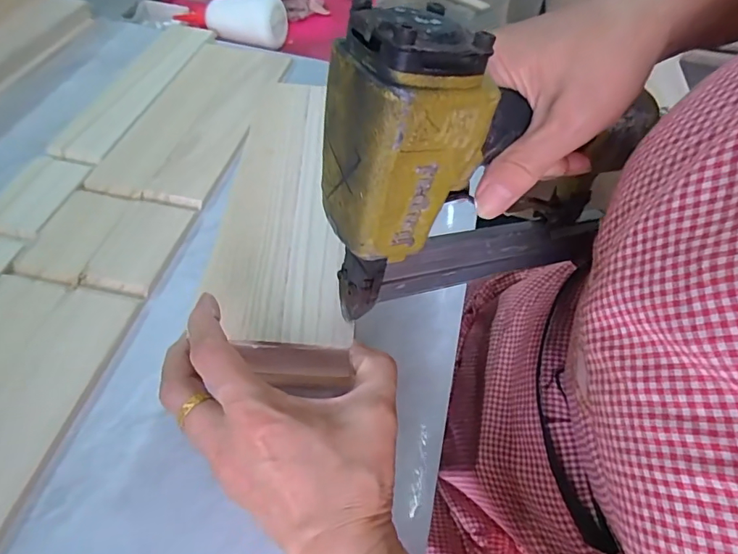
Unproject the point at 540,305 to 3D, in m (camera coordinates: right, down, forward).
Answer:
(0.133, 0.022, 0.366)

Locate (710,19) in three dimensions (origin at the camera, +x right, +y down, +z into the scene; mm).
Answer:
(163, -123, 225)

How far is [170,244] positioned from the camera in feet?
1.306

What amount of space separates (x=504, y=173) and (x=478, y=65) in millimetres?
64

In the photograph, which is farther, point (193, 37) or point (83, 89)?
point (193, 37)

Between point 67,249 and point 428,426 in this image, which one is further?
point 67,249

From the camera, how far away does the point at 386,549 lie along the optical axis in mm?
215

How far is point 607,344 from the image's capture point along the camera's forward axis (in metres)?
0.183

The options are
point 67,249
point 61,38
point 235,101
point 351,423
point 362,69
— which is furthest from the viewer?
point 61,38

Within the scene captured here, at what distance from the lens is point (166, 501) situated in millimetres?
282

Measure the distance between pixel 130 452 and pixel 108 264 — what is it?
0.510ft

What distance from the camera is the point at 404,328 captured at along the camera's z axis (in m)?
0.361

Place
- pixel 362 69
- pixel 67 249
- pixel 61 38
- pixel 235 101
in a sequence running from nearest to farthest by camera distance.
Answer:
pixel 362 69 < pixel 67 249 < pixel 235 101 < pixel 61 38

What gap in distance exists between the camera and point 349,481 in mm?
222

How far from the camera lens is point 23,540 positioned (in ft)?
0.872

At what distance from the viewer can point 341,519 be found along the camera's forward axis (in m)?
0.216

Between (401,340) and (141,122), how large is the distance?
35.6 cm

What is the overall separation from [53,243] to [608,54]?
16.32 inches

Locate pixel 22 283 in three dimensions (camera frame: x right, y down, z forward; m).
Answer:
(-0.265, 0.005, 0.360)

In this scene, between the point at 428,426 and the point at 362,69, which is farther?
the point at 428,426

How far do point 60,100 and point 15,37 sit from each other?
0.108 m

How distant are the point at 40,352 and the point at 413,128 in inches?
11.93

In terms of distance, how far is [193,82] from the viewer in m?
0.531
